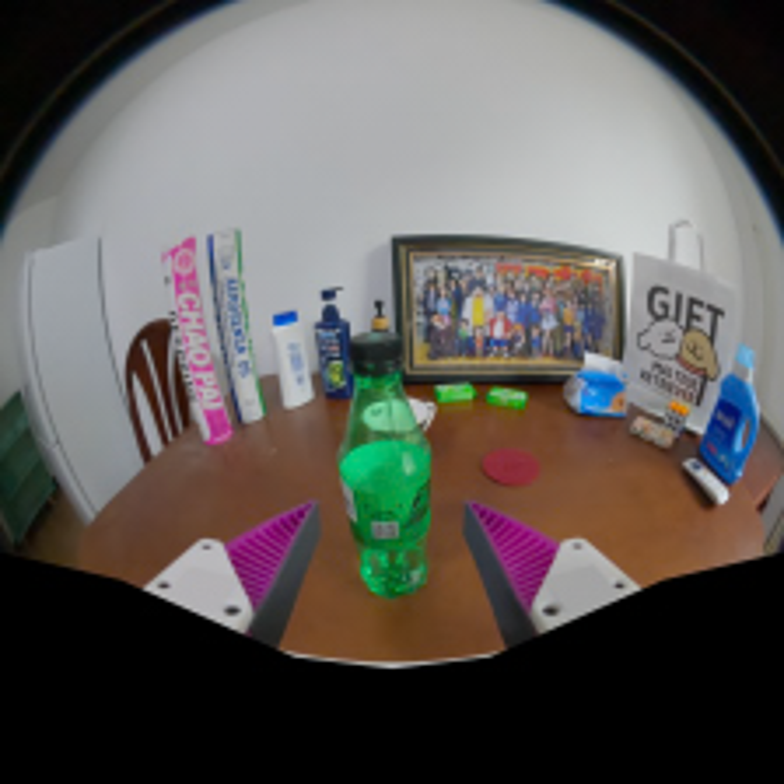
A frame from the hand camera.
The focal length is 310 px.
[request] Determine the physical width of the green bottle at x=383, y=456.
[reply] ~0.055 m.
[request] Length of the straight line joining the black cap at x=372, y=351 and the green bottle at x=383, y=456?
[reply] ~0.063 m.
